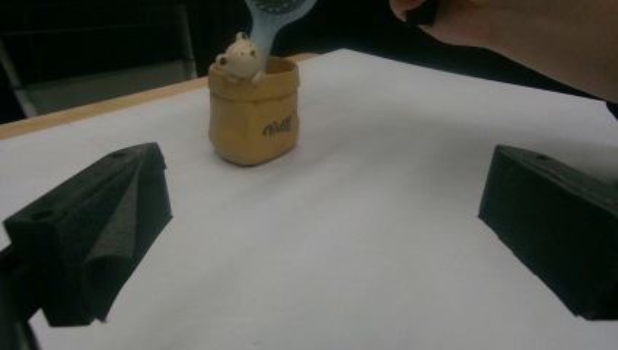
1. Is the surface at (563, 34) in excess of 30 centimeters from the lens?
No.
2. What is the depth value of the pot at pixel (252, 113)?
About 25.4 centimeters from the camera.
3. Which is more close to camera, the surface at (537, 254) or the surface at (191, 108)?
The closer one is the surface at (537, 254).
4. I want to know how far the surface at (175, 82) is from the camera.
I'd estimate 177.3 centimeters.
